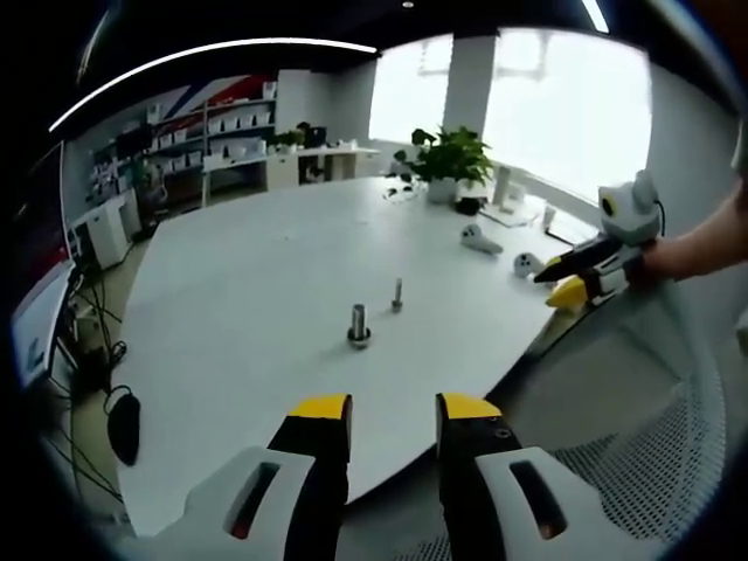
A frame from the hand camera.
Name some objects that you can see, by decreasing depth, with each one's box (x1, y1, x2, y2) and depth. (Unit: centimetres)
1. white cabinet: [354, 153, 381, 178], 320.3 cm
2. green potted plant: [268, 129, 305, 153], 273.1 cm
3. white cabinet: [265, 154, 299, 191], 253.1 cm
4. white desk: [202, 147, 380, 208], 250.4 cm
5. green potted plant: [394, 126, 493, 203], 90.5 cm
6. white VR controller: [460, 224, 504, 255], 67.4 cm
7. white VR controller: [514, 252, 545, 278], 57.1 cm
8. white desk: [113, 178, 566, 535], 38.2 cm
9. metal bolt: [351, 304, 366, 340], 33.9 cm

